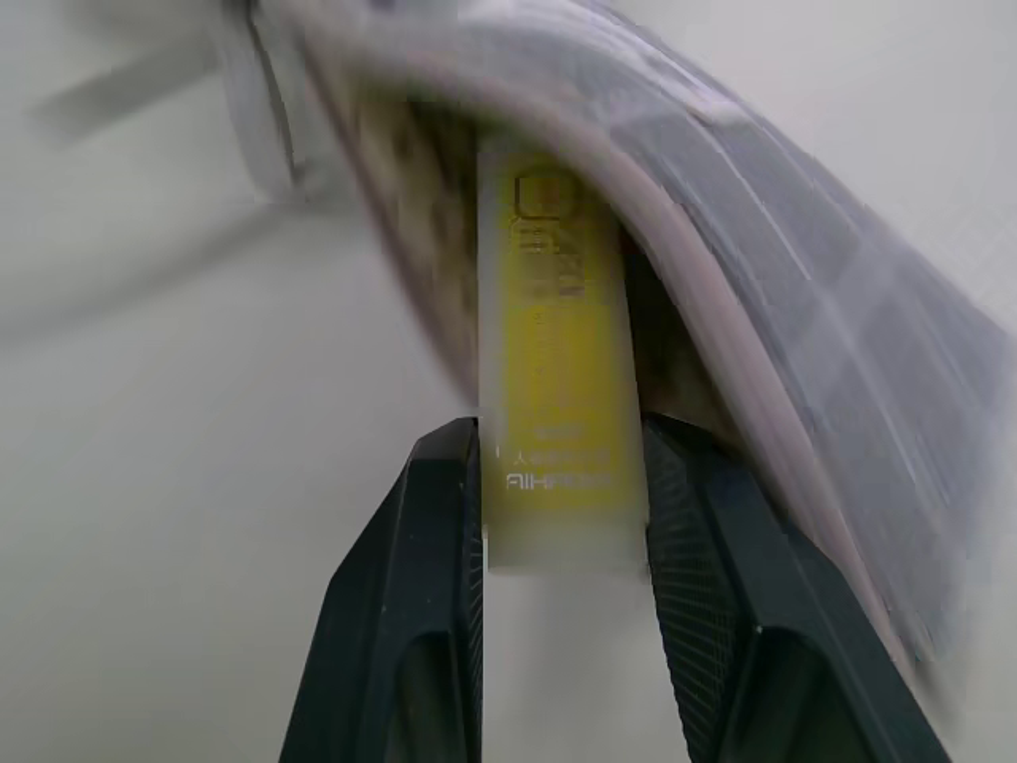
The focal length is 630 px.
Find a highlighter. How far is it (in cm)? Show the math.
Pixel: (556, 350)
Edges: (478, 355), (631, 351)
Size in the image = √((631 − 478)² + (355 − 351)²) = 153 px
True size ≈ 2.3 cm
Depth = focal length × true size / size in the image = 630 × 2.3 / 153 = 9.5 cm
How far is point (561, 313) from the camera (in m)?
0.097
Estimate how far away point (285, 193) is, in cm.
16.8
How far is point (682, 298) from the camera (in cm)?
8.0
